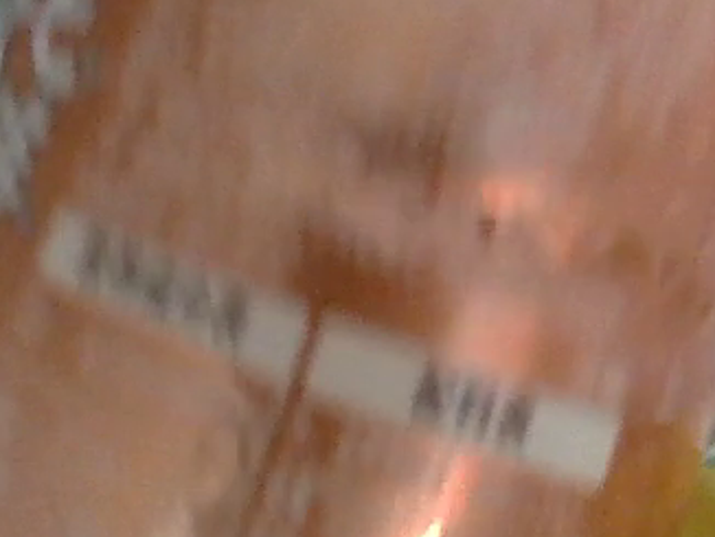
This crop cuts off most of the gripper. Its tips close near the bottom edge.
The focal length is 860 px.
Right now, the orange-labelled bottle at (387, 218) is 2.0in from the gripper tips.
